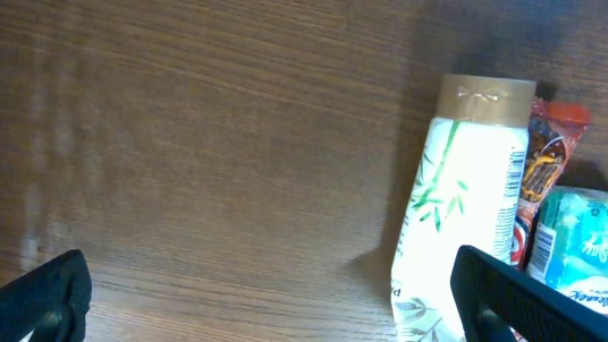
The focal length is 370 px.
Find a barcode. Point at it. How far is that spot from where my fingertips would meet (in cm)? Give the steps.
Where the fingertips would meet: at (269, 269), depth ≈ 9.5 cm
Barcode: at (517, 156), depth ≈ 19.6 cm
Ahead = object depth − fingertip depth = 19.6 − 9.5 = 10.1 cm
Right of the fingertips ≈ 13.2 cm
Down from the fingertips ≈ -2.4 cm
Total distance = √(ahead² + right² + down²) = √(10.1² + 13.2² + (-2.4)²) = 16.8 cm
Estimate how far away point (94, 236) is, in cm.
26.7
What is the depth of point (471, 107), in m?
0.198
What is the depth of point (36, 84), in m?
0.251
